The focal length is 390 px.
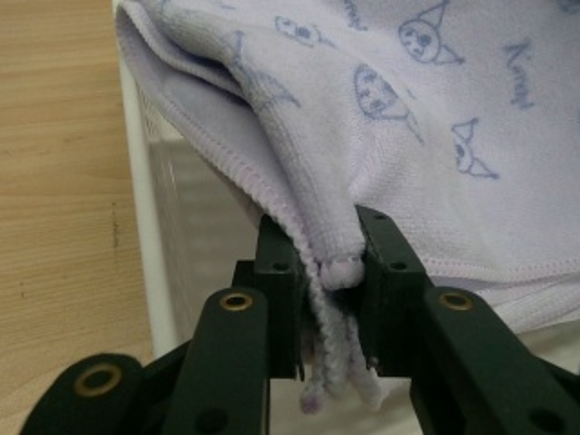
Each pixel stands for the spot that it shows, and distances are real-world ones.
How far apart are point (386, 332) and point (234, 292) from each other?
0.104 feet

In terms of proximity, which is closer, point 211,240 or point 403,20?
point 403,20

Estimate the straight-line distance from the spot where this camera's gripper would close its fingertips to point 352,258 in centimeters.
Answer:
2.7

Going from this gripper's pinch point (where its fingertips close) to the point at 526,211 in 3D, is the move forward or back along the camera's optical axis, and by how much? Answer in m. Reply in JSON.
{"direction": "forward", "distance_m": 0.033}

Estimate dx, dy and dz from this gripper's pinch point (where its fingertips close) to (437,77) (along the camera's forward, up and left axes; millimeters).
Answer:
(54, 67, -55)

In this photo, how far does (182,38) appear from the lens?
0.341 ft

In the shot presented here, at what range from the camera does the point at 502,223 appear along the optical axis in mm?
143

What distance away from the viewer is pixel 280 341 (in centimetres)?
7.8

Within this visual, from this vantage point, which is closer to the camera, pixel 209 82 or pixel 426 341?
pixel 426 341

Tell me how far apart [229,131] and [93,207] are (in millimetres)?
147

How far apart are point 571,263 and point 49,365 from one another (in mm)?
207

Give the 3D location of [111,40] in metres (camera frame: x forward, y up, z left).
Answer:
(0.298, 0.136, 0.137)

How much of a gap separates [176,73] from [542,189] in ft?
0.457

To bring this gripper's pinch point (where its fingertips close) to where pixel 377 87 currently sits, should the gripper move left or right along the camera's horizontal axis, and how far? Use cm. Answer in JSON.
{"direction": "right", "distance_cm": 2.0}

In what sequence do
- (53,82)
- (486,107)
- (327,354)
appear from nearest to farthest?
1. (327,354)
2. (486,107)
3. (53,82)

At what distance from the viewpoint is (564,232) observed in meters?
0.142

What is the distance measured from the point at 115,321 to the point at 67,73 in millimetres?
190

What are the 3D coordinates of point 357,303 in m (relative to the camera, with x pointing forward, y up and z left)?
(0.091, -0.020, -0.016)

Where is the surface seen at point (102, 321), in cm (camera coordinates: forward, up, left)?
(17.9, -4.8, 8.6)

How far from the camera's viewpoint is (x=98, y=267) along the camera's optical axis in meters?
0.193

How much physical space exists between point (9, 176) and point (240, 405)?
0.231 metres

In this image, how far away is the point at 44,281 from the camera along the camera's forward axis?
186mm

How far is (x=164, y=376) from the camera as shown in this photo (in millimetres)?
65

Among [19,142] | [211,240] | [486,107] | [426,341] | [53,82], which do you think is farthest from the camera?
[53,82]

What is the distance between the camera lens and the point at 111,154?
23.4cm

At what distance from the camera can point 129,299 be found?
0.186 metres

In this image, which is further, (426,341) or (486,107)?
(486,107)
